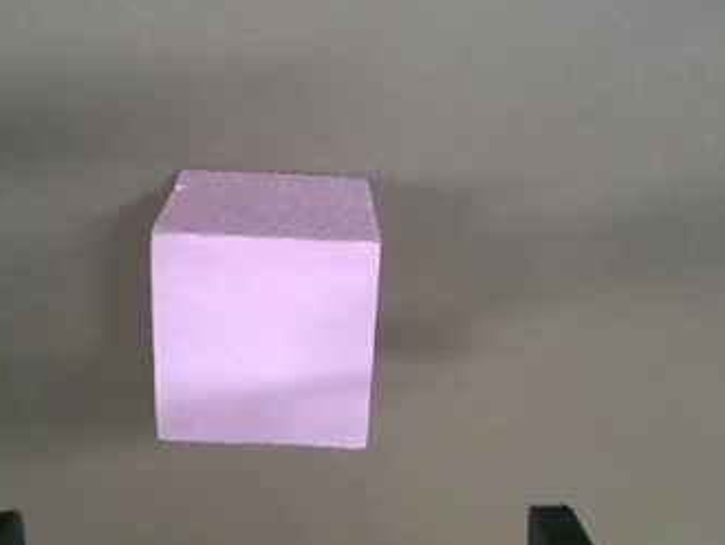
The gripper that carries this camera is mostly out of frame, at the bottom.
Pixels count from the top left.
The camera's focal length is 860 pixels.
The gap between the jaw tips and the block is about 61 mm.
